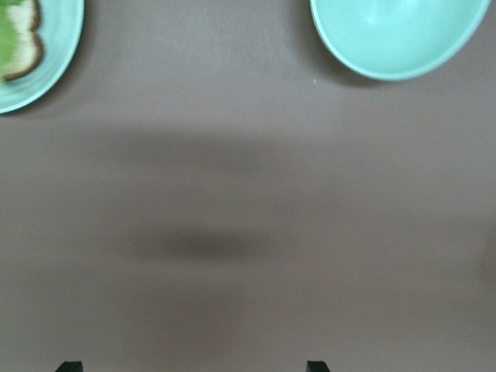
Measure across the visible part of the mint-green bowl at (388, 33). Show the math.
Real size ≈ 11.4 cm
Edges: (320, 35), (472, 35)
Size in the image = 472 - 320 = 152 px
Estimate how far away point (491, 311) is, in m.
0.426
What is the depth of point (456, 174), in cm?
37.2
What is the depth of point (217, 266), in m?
0.400
